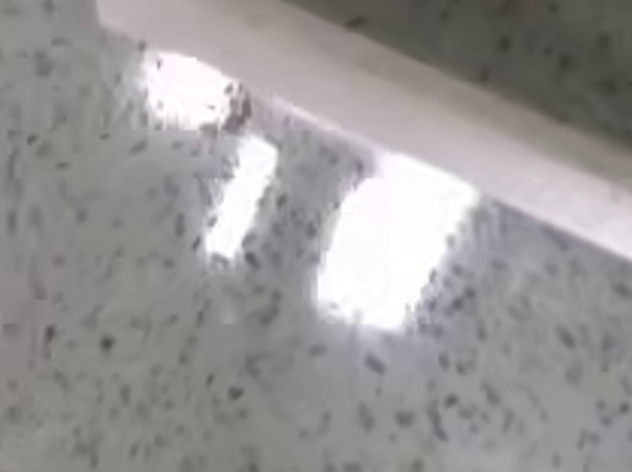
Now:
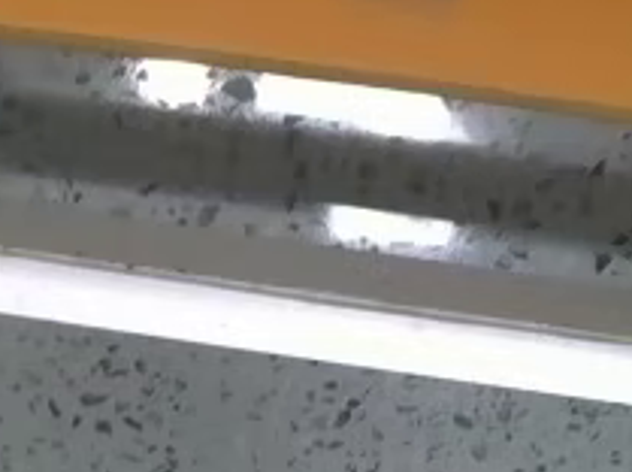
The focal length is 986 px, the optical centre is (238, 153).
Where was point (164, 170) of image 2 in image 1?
[376, 9]
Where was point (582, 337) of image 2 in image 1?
out of view
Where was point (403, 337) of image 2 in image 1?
[595, 196]
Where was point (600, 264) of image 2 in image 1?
out of view
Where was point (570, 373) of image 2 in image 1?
out of view
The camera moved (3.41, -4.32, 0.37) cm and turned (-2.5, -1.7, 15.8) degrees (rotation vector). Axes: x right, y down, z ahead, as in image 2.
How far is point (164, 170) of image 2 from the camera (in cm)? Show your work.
Match in image 1: (376, 9)
Lens distortion: small
With the camera's turn undone = (376, 9) rotated by (2.5, 1.7, -15.8) degrees = (356, -72)
Shift in y = -72 - 170 = -242 px
Pixels from centre = -72 - 153 = -225 px
Depth = (focal length × move down - pixels from centre × move ahead) / shift = (986 × (-4.32) - (-225) × 0.37) / (-242) = (-4259.52 - (-83.25)) / (-242) = -4176.27 / (-242) = 17.3 cm
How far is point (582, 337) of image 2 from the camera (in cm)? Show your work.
Match in image 1: out of view, so can't triangulate
Depth ≈ 14.5 cm
